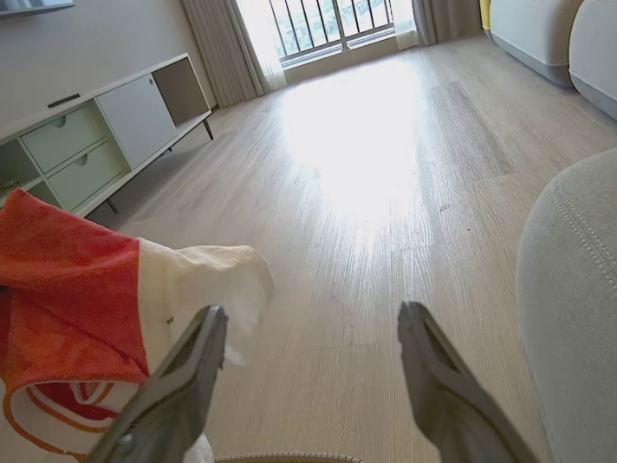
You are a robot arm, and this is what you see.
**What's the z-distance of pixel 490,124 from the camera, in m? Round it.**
1.52 metres, roughly.

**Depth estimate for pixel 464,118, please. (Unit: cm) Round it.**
The depth is 164 centimetres.

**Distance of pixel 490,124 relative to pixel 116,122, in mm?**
About 1452 millimetres.

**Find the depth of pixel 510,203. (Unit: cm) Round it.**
Maybe 103 centimetres.

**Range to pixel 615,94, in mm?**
Around 1097 millimetres.

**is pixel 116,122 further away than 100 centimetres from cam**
Yep

